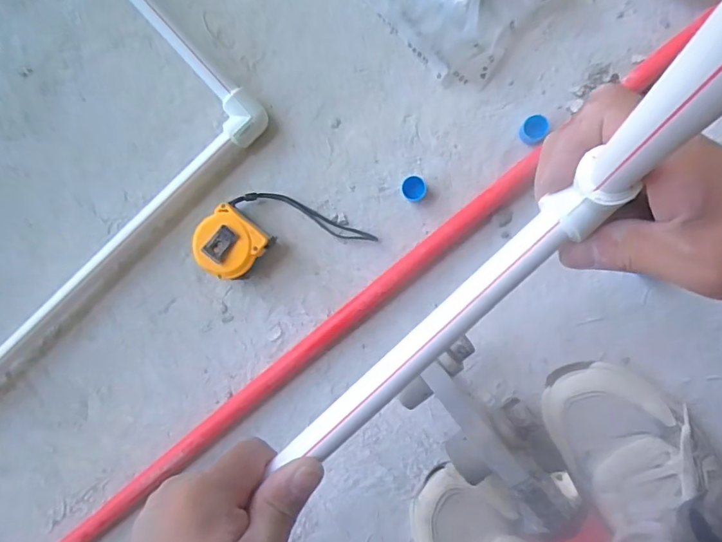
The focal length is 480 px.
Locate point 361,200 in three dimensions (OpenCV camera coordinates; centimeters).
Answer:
(0.0, -7.0, 48.1)

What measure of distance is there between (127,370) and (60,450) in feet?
0.400

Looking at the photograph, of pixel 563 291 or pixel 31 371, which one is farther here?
pixel 31 371

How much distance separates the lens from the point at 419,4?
0.444 m

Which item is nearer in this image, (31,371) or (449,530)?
(449,530)

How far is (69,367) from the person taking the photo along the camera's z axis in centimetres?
51.1

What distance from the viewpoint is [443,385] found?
377 mm

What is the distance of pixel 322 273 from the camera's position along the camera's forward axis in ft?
1.595

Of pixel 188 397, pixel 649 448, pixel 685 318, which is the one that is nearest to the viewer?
pixel 649 448

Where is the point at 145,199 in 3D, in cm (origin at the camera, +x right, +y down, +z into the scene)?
(-22.3, -7.4, 50.0)

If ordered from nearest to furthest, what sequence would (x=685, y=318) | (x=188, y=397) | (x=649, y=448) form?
(x=649, y=448) < (x=685, y=318) < (x=188, y=397)

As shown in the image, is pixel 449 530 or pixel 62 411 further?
pixel 62 411

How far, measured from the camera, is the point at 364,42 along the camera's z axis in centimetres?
47.3

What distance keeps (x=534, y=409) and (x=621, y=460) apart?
0.086 m

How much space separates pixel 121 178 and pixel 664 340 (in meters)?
0.555

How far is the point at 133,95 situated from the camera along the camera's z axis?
496 mm

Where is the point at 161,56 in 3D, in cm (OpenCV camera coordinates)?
(-20.5, -22.1, 49.6)

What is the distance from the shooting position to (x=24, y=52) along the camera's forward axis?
0.518m

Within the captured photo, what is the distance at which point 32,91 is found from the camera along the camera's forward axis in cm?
51.7

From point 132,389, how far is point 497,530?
0.382 m

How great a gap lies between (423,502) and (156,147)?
0.434m

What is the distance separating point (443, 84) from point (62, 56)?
1.321ft

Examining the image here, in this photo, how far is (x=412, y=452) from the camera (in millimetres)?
473
